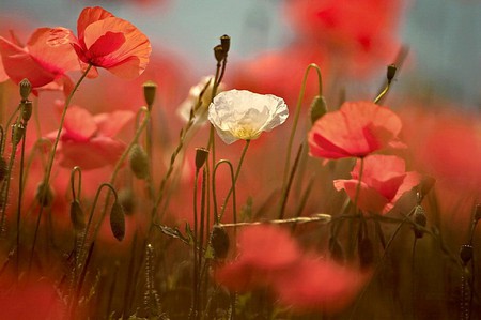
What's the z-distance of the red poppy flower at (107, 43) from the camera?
~32.4 inches
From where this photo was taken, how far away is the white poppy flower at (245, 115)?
~33.4 inches
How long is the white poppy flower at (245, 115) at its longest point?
~2.0 inches
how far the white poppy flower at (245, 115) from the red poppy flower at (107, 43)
~4.0 inches
